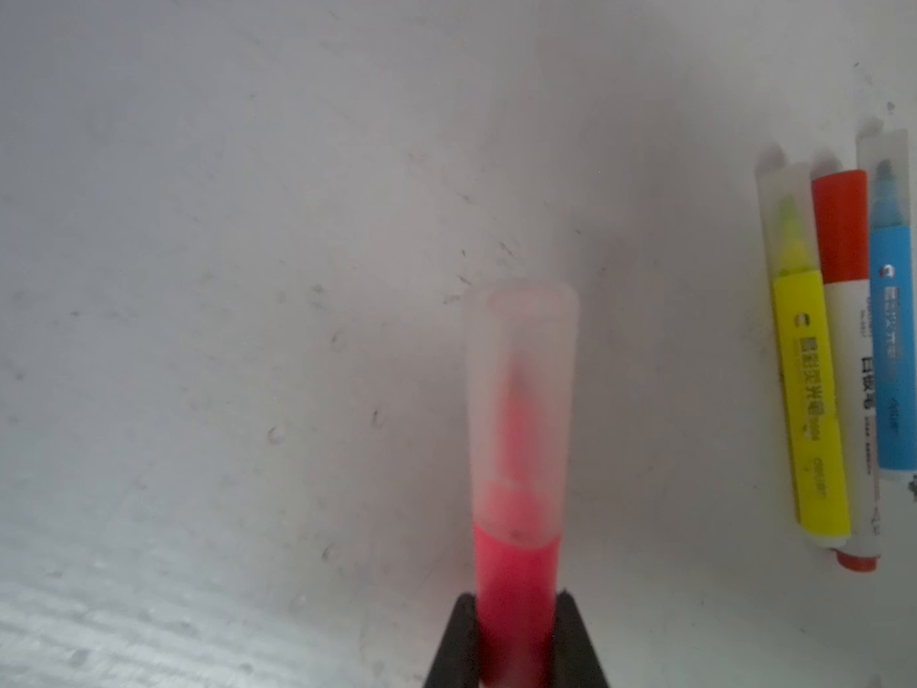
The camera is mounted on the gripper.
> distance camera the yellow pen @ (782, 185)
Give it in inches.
6.3 in
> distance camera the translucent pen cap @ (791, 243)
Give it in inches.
6.2 in
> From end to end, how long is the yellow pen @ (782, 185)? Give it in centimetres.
13.2 cm
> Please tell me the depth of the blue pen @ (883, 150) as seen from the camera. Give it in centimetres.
17.9 cm
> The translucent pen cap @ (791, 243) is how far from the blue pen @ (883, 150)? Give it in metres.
0.068 m
